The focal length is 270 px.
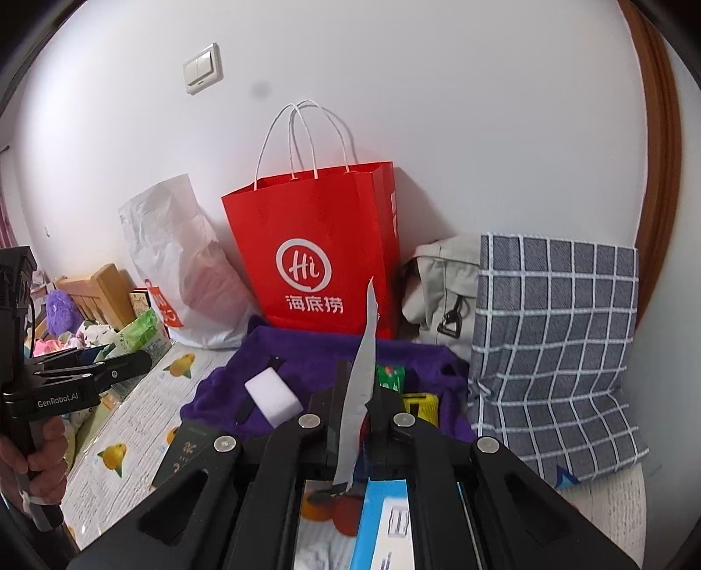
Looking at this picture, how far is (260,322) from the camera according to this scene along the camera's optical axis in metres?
0.47

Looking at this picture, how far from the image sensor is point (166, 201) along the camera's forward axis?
0.31 m

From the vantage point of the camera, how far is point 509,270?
0.26m

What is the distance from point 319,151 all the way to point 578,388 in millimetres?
523

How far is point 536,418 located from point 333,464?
0.33 m

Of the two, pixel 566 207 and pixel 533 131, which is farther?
pixel 566 207

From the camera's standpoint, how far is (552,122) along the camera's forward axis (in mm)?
253

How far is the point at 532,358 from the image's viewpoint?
270mm

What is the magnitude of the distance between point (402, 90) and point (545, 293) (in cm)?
32.7

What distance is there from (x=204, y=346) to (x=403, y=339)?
0.38 metres

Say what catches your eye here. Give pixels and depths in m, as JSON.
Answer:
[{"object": "purple towel", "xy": [306, 355], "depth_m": 0.426}, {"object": "checked grey cushion", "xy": [556, 342], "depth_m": 0.260}, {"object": "white foam block", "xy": [274, 395], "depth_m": 0.335}, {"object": "beige bag", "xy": [443, 280], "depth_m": 0.340}]

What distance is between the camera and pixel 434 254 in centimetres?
32.6

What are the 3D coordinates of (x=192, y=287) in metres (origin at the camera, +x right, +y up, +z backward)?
(-0.265, 0.017, -0.380)

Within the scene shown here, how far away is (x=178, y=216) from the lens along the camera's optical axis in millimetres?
332

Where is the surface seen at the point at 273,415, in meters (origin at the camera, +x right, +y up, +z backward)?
(-0.106, -0.150, -0.312)

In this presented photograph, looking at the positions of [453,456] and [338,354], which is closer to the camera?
[453,456]

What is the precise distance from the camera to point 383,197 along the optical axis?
0.33m

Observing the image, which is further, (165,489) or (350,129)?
(350,129)
